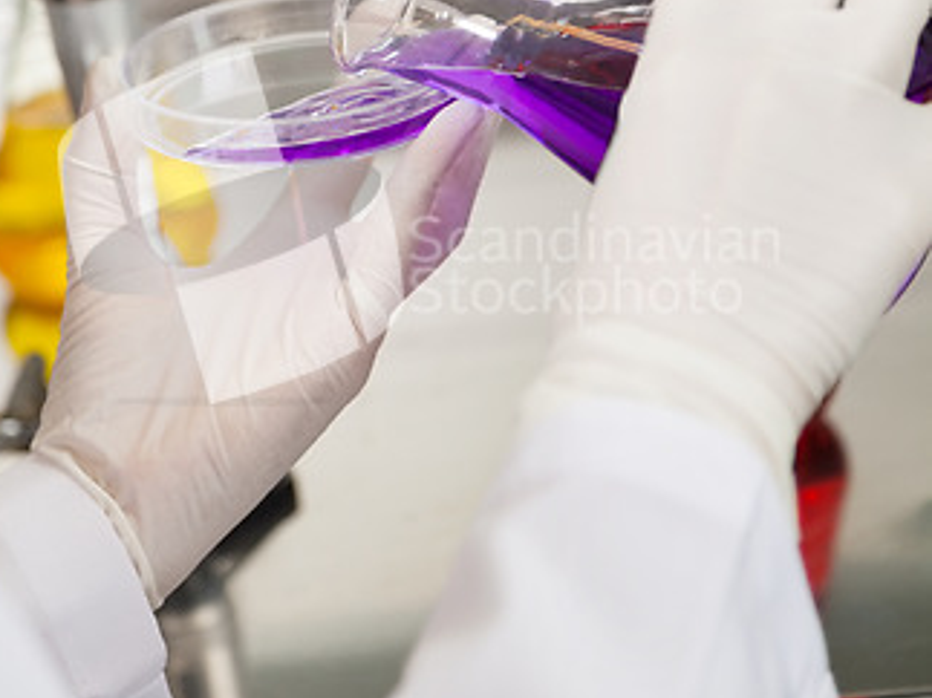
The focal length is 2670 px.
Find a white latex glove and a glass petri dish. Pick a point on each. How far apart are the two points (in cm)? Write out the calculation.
White latex glove: at (232, 321), depth ≈ 81.5 cm
Glass petri dish: at (266, 85), depth ≈ 84.1 cm
Offset across the image ≈ 7.4 cm
Depth offset = 84.1 - 81.5 = 2.6 cm
Distance = √(offset across the image² + depth offset²) = √(7.4² + 2.6²) = 7.8 cm
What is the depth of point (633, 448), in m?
0.618
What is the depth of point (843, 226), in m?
0.655
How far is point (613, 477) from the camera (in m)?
0.614
